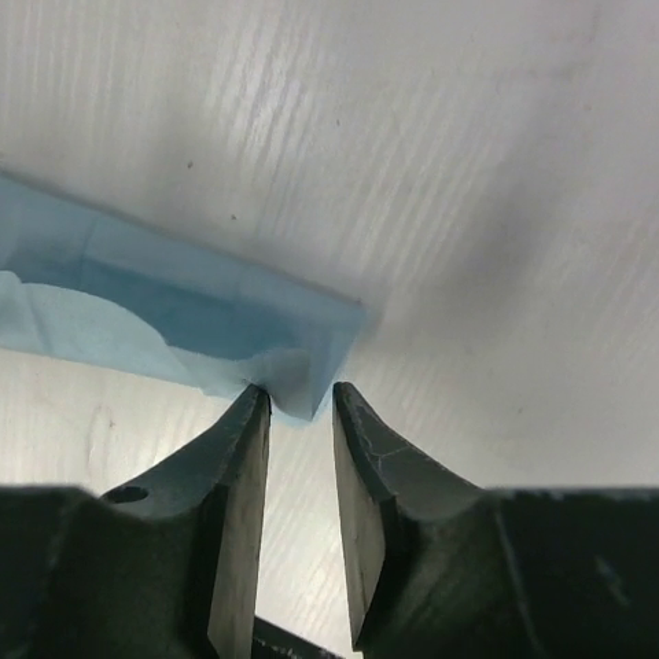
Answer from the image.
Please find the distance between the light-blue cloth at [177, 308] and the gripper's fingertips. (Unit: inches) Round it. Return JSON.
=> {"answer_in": 2}
